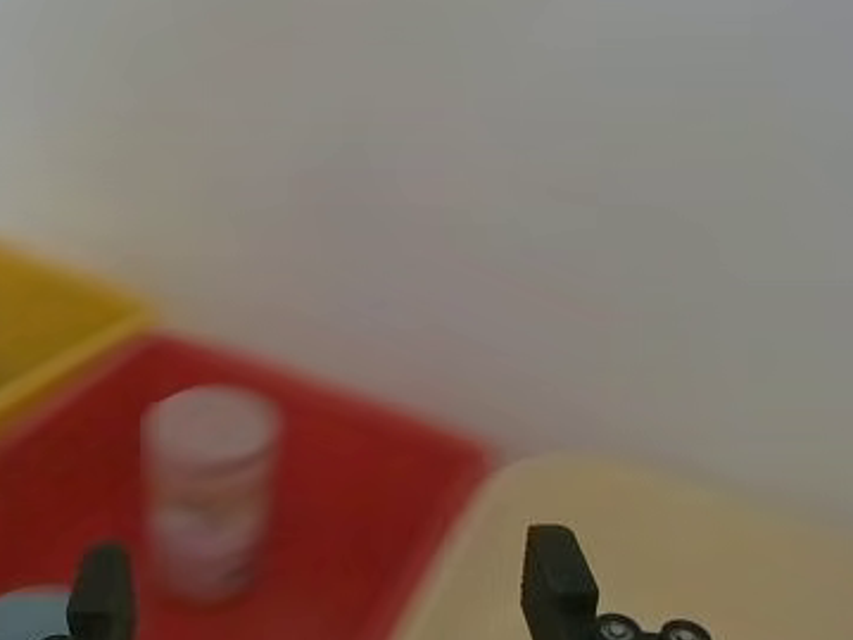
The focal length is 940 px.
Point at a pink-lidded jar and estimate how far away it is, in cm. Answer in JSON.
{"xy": [215, 434], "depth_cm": 36.3}
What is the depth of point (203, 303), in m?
0.55
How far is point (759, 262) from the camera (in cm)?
38.9
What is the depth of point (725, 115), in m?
0.37
